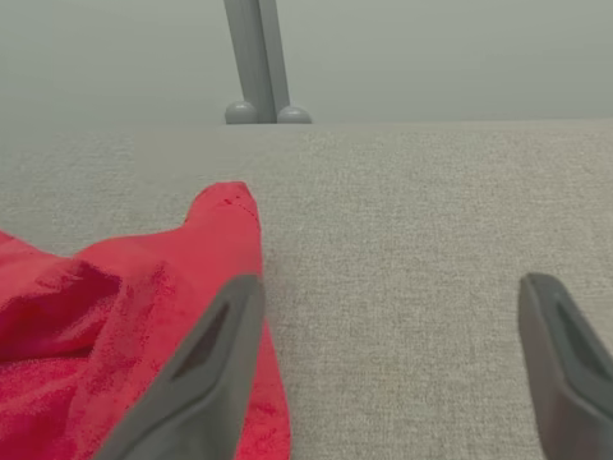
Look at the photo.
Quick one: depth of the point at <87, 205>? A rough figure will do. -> That's 35 centimetres.
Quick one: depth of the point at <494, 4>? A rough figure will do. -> That's 64 centimetres.
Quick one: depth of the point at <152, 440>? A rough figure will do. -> That's 8 centimetres.
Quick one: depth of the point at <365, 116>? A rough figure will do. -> That's 74 centimetres.
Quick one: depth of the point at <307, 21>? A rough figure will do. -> That's 69 centimetres.
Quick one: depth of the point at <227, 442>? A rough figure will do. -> That's 8 centimetres.
